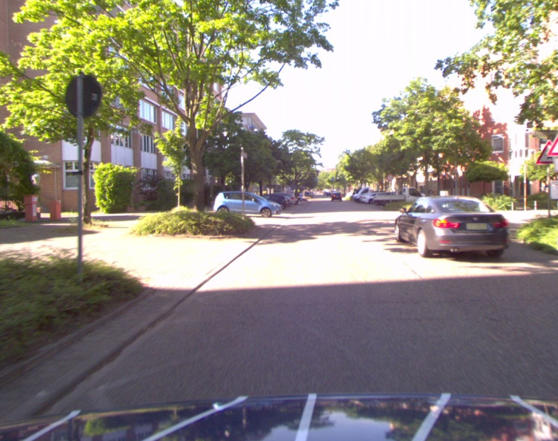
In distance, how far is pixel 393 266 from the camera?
856 cm

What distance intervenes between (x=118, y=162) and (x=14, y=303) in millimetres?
32839

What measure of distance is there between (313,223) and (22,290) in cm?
1665

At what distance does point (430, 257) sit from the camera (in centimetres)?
814

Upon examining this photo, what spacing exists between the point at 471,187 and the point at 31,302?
47835 mm

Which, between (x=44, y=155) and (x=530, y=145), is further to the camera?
(x=530, y=145)

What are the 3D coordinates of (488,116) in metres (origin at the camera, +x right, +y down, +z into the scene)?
(23.43, -11.48, 41.12)

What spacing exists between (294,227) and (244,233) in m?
5.14

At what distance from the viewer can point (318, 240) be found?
13481 mm

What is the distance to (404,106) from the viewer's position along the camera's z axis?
92.8 ft

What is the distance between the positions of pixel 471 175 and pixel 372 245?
3110 cm

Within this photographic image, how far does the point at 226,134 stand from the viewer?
1517 inches

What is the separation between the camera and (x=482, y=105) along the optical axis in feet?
136

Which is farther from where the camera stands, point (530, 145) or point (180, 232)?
point (530, 145)

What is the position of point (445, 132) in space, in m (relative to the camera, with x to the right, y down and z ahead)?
(14.19, -7.47, 31.70)

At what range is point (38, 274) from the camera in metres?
6.02

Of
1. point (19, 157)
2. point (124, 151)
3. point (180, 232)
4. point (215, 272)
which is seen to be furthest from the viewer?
point (124, 151)

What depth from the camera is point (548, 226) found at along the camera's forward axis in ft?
34.3

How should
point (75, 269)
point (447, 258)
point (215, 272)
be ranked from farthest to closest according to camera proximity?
point (215, 272)
point (447, 258)
point (75, 269)

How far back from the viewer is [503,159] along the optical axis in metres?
40.3

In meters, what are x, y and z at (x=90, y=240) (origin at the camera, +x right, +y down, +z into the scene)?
(-5.67, 0.58, 12.78)

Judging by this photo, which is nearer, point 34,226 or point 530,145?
point 34,226

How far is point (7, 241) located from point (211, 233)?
20.0 ft
